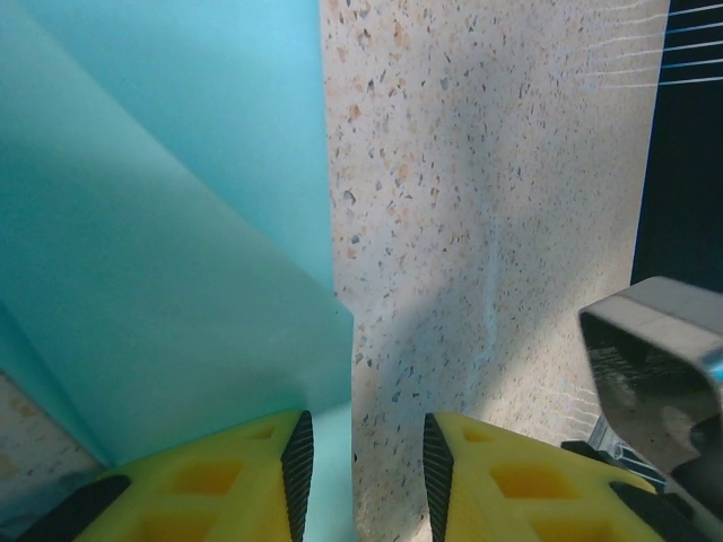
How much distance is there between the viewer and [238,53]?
0.076 m

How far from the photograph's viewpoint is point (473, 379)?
182 mm

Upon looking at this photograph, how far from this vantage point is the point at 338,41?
9.4 centimetres

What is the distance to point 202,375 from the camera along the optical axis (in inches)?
3.04

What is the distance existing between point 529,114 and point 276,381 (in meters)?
0.158

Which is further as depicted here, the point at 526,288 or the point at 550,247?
the point at 550,247

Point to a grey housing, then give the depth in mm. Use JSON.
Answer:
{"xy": [660, 361], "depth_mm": 94}

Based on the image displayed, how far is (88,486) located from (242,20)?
7.7 centimetres

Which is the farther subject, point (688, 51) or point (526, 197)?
point (688, 51)

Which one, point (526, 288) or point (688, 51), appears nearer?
point (526, 288)

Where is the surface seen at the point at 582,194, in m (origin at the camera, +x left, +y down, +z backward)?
(-0.141, -0.048, -0.279)

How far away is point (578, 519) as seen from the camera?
0.056 metres

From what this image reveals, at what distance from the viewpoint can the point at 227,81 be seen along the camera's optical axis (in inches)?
2.93

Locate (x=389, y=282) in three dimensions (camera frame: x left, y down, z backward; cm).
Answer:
(-0.8, 0.3, -12.3)

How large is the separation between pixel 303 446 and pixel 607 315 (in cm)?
7.8

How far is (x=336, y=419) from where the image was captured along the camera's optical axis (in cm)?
11.2

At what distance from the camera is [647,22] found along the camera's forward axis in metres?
0.370
